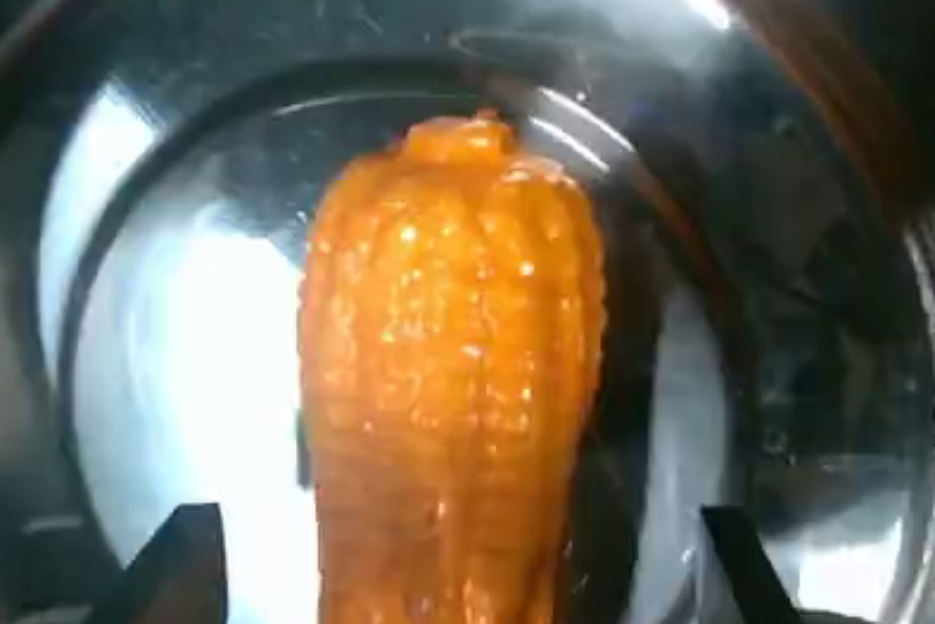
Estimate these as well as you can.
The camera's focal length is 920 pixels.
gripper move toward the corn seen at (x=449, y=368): Left by 0.0 inches / up by 1.4 inches / back by 1.2 inches
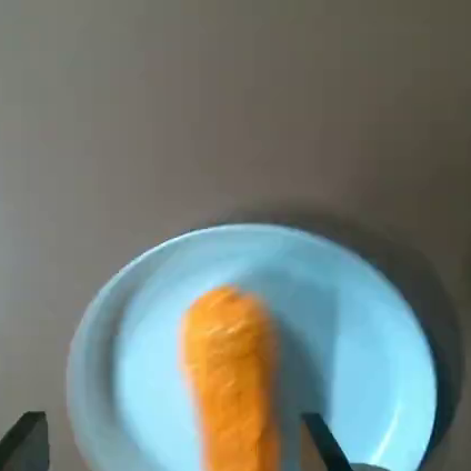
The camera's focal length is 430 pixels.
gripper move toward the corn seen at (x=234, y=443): Right by 1.0 inches / down by 1.5 inches / forward by 1.9 inches
